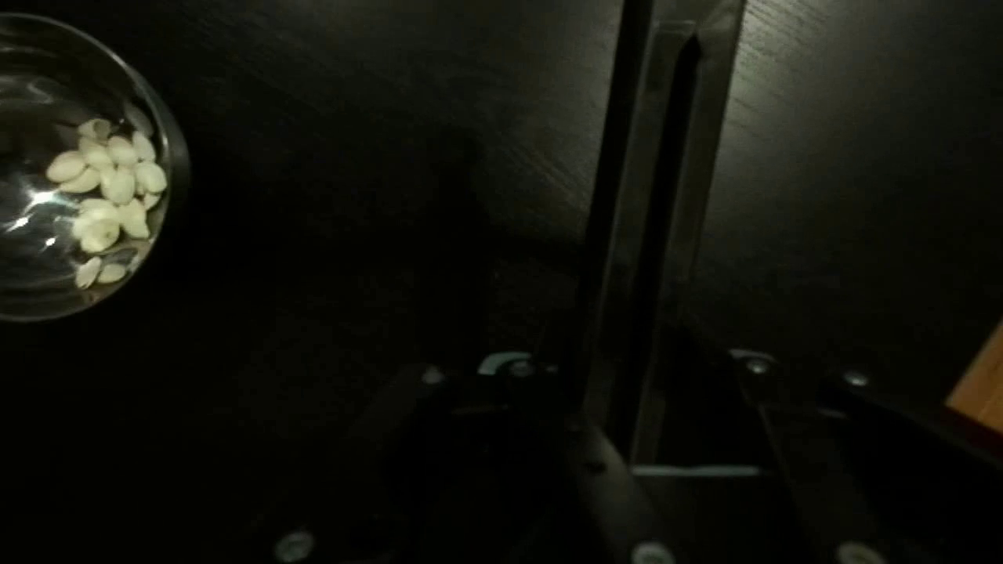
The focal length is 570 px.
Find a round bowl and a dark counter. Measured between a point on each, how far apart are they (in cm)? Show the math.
Round bowl: at (32, 259), depth ~ 27.2 cm
Dark counter: at (353, 118), depth ~ 29.1 cm
Gap across the image ~ 16.3 cm
Depth gap = 29.1 - 27.2 = 1.9 cm
Total distance = sqrt(gap across the image**2 + depth gap**2) = sqrt(16.3**2 + 1.9**2) = 16.4 cm
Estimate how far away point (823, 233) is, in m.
0.296
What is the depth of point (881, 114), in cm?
29.0
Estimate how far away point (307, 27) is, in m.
0.286
